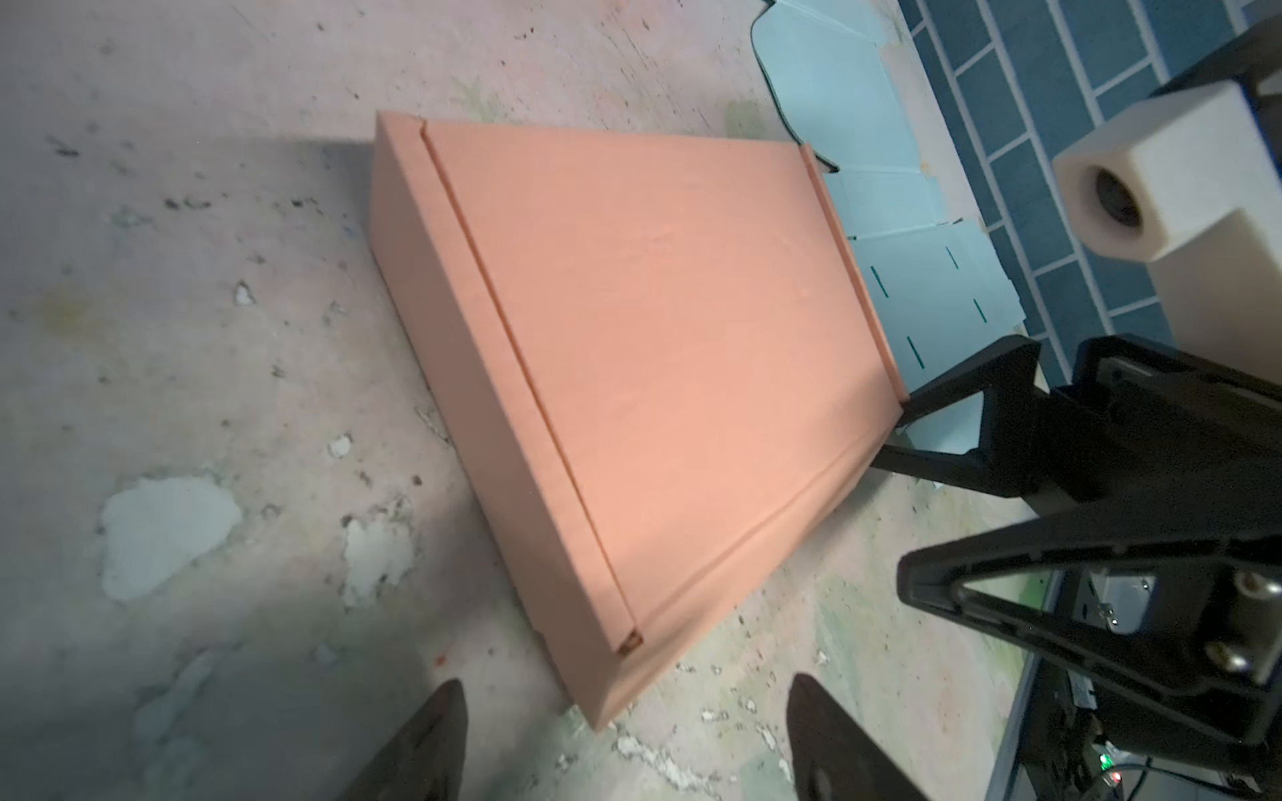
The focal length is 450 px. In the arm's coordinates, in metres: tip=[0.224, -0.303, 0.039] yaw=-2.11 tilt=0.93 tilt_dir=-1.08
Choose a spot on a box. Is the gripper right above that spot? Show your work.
Box: pixel (629, 293)
Spot straight below the gripper: (579, 685)
Error right in the picture ≈ -0.002 m
Error up in the picture ≈ 0.086 m
Picture right, in the arm's axes = (cos(yaw), sin(yaw)) = (cos(-2.11), sin(-2.11)) = (-0.513, -0.858)
Picture up, in the arm's axes = (-sin(yaw), cos(yaw)) = (0.858, -0.513)
Move = error right × picture right + error up × picture up = -0.002 × (-0.513, -0.858) + 0.086 × (0.858, -0.513) = (0.075, -0.042) m
New position = tip + move = (0.224, -0.303) + (0.075, -0.042) = (0.299, -0.345) m
Length of the move = √(0.075² + (-0.042)²) = 0.086 m
Lined up (within 0.02 m)? 0.086 ≥ 0.02, so no
